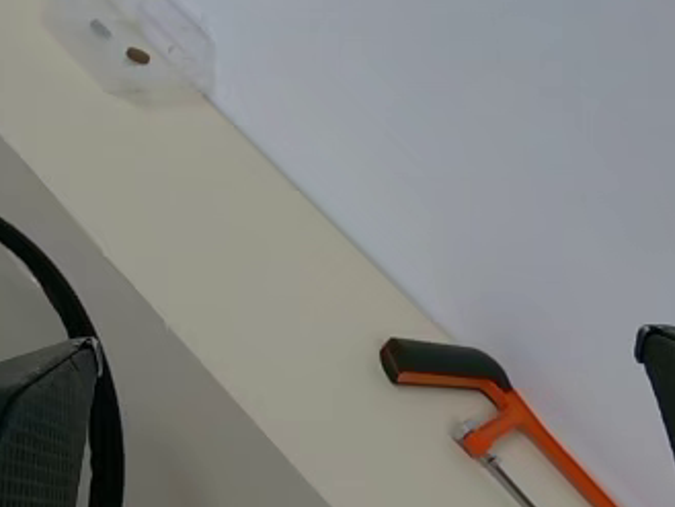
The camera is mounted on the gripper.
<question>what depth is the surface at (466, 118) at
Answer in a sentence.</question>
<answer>The distance between the lens and the surface at (466, 118) is 0.57 m.</answer>
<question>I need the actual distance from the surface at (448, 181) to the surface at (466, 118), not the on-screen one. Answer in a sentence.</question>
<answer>The distance from the surface at (448, 181) to the surface at (466, 118) is 0.05 m.</answer>
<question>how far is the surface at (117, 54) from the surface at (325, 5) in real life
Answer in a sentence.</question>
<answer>The distance of the surface at (325, 5) from the surface at (117, 54) is about 0.17 m.</answer>
